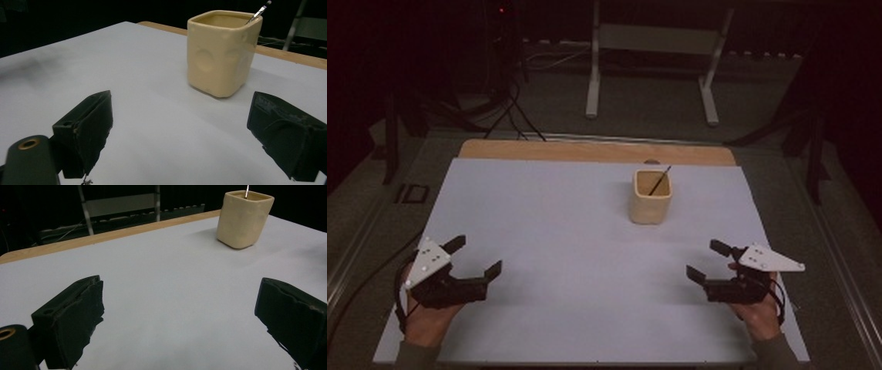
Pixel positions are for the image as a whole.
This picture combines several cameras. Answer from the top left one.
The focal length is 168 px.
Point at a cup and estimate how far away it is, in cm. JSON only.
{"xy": [221, 52], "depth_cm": 21.3}
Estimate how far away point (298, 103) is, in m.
0.242
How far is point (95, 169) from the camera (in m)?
0.187
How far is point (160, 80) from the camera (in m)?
0.319
